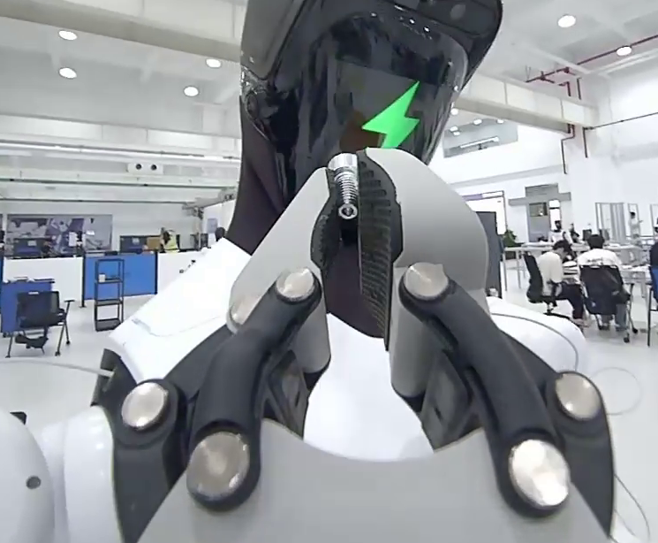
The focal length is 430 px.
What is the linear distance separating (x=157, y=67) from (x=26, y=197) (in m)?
2.44

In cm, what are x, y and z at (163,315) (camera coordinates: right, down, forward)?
(-10.5, 2.6, 29.2)

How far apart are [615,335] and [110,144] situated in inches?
267.05

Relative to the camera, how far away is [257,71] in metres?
0.28

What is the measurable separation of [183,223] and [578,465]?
257.47 inches

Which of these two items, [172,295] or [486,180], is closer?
[172,295]

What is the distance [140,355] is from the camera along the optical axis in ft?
0.89

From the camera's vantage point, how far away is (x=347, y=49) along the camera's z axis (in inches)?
9.52

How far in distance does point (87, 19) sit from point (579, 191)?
690.2 cm

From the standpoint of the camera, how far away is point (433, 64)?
0.26 m

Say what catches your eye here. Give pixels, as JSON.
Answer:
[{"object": "small screw", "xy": [342, 169]}]

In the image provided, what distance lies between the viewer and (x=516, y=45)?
524.1 centimetres

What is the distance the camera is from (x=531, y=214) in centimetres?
618.1

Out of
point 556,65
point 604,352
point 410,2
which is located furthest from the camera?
point 556,65

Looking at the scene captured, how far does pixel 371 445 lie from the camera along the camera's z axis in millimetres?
248

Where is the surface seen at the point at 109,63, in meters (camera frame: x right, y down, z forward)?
(-2.824, -2.597, 5.280)

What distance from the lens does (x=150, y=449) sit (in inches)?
2.92

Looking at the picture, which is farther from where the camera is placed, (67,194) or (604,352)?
(67,194)
